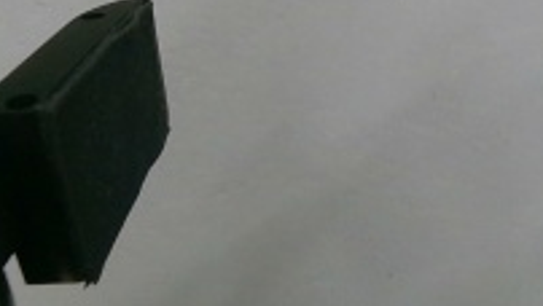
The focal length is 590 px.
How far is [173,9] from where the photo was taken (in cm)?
18.2

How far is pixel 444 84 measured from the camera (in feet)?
0.533

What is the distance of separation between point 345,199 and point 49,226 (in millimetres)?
88

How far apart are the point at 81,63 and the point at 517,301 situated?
0.375ft

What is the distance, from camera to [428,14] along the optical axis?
17.1 cm

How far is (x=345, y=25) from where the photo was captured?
173mm

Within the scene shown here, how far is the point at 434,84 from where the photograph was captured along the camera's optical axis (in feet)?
0.534

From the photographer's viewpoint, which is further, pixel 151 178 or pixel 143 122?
pixel 151 178

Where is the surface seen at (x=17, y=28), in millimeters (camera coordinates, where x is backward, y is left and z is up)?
(-187, 78, 39)

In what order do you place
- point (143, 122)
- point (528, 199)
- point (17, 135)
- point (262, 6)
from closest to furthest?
1. point (17, 135)
2. point (143, 122)
3. point (528, 199)
4. point (262, 6)

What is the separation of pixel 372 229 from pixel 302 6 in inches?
2.82

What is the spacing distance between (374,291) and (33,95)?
9.8cm

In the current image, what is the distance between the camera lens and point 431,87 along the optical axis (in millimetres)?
163

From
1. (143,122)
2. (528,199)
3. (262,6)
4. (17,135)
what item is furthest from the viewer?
(262,6)

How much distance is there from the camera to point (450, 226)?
0.149m

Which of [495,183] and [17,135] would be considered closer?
[17,135]

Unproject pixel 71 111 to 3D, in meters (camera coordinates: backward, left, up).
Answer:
(-0.080, 0.026, 0.006)

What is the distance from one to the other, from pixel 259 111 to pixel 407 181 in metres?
0.046

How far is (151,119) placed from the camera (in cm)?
10.5

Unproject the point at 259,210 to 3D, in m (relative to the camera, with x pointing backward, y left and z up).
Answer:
(-0.157, 0.003, -0.015)

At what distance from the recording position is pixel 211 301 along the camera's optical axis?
150mm

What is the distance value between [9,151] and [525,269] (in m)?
0.120

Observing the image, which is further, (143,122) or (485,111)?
(485,111)
